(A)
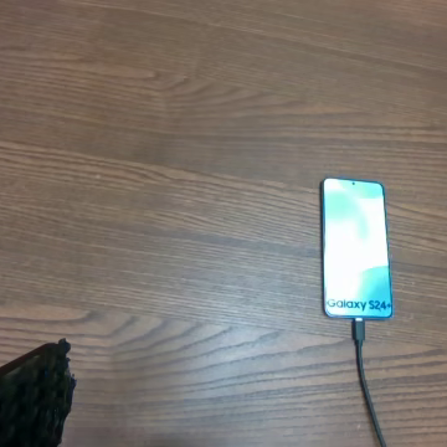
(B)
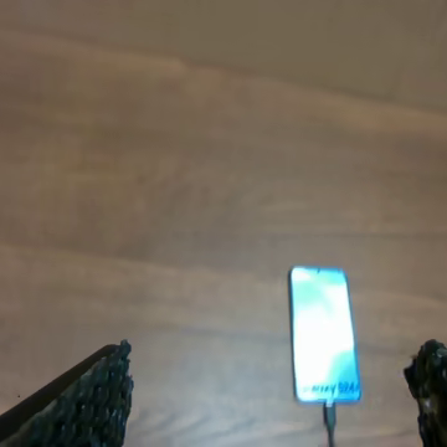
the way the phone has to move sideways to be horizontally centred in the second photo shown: left.
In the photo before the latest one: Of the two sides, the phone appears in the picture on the right.
